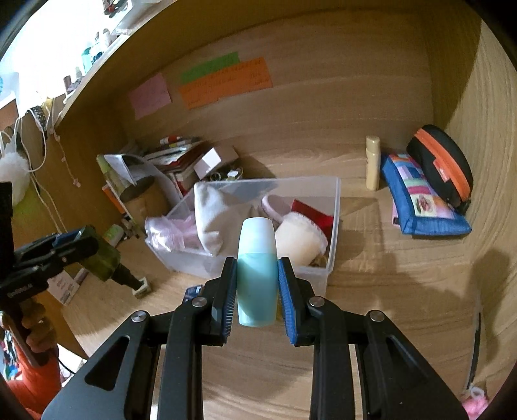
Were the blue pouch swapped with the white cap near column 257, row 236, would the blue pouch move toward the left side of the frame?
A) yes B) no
A
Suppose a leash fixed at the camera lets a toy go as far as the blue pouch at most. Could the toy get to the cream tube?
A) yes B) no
B
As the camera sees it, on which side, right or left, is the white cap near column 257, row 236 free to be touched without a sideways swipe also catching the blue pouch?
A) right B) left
B
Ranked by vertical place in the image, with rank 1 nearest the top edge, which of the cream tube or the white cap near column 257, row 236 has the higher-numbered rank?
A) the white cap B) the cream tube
A
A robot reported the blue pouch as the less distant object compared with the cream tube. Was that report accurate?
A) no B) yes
B
